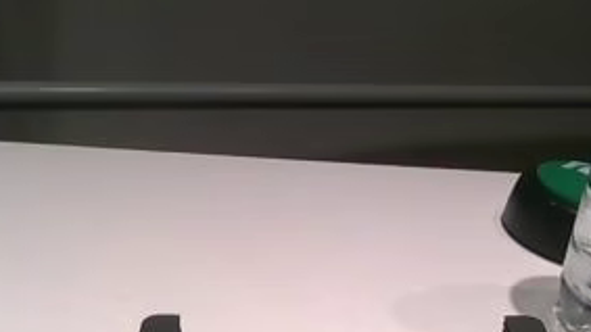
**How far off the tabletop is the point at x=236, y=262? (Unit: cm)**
0.0 cm

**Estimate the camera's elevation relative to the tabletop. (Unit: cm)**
18.0 cm

